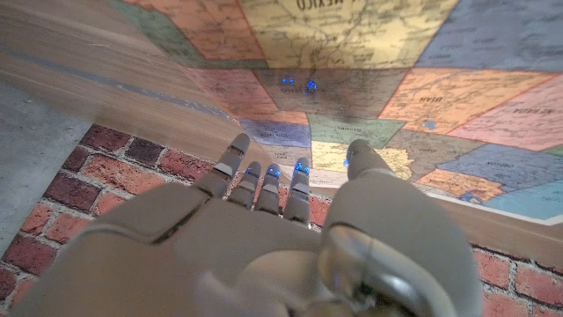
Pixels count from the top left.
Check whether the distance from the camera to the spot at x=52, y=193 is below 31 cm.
no
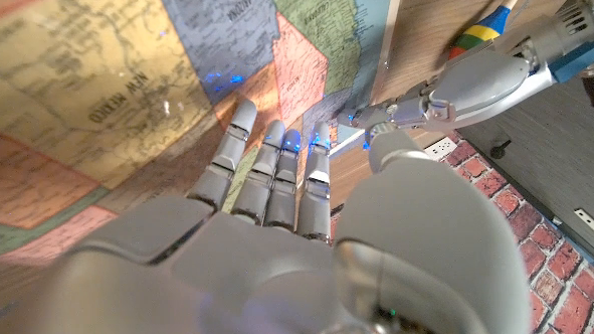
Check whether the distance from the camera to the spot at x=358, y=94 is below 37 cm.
yes
